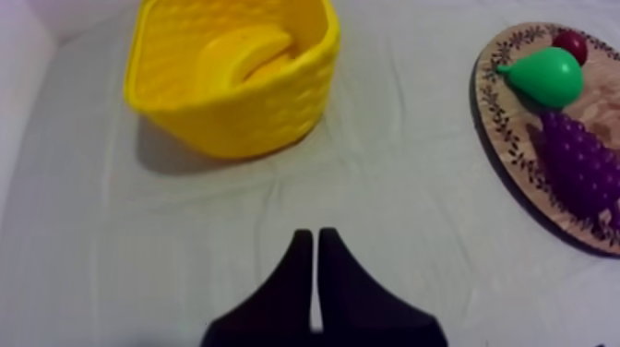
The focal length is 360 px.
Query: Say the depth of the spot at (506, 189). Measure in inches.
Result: 11.9
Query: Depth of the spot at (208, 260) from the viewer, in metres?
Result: 0.314
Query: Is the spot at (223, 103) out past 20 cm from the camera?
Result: yes
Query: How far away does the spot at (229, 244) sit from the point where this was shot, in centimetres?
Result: 32.0
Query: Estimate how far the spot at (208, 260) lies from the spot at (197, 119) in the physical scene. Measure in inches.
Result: 5.1
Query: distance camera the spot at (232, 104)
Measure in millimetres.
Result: 262
